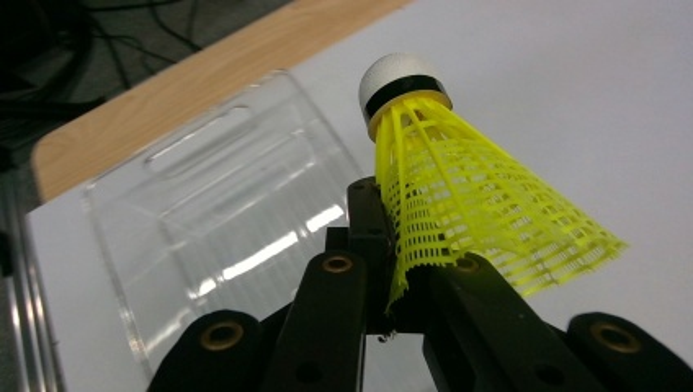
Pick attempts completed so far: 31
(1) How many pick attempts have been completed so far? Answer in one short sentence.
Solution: 31 pick attempts have been completed so far.
(2) is the surface at (203, 299) nearer to camera compared to the yellow shuttlecock at (482, 211)
(yes/no)
Solution: no
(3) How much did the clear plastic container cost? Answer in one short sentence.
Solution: I can't tell its price from the photo.
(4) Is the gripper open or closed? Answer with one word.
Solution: Closed
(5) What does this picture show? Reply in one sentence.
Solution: A black robotic gripper is holding a yellow shuttlecock above a table with a clear plastic container on it.
(6) camera to the surface at (523, 147) distance pls
[inches]
Solution: 11.0
(7) Please report the distance between the lens and the surface at (0, 121). [inches]
Solution: 44.9
